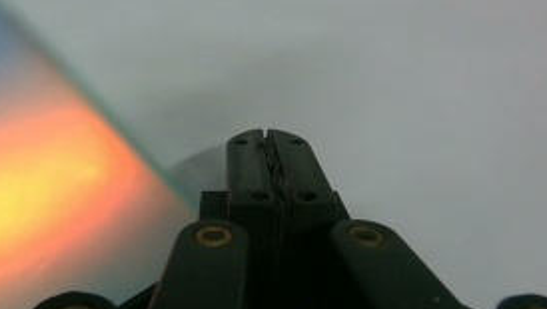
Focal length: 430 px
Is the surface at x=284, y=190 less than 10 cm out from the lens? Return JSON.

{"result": true}

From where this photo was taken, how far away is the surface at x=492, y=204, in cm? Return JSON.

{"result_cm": 12.8}

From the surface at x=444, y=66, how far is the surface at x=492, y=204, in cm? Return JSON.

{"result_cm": 4.4}

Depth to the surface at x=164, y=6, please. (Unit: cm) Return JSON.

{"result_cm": 13.2}

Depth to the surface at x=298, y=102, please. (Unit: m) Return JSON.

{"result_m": 0.128}

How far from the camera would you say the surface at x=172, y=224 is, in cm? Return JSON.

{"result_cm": 9.5}

